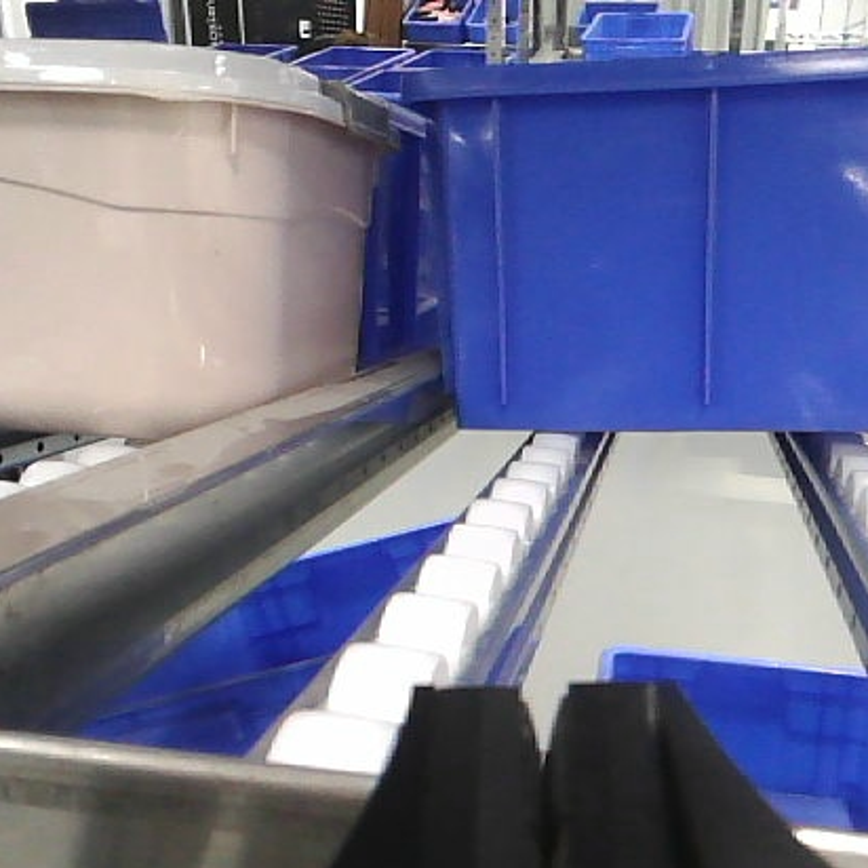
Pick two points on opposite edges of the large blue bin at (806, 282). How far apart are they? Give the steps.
True size ~ 16.9 cm
Edges: (806, 53), (806, 428)
Apparent size = 428 - 53 = 375 px
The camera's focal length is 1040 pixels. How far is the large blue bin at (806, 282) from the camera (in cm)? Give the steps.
Distance = focal length * true size / apparent size = 1040 * 16.9 / 375 = 46.9 cm
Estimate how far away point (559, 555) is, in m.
0.39
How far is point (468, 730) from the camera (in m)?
0.10
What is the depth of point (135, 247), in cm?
40.9
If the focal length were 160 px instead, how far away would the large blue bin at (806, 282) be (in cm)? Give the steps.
Distance = focal length * true size / apparent size = 160 * 16.9 / 375 = 7.2 cm
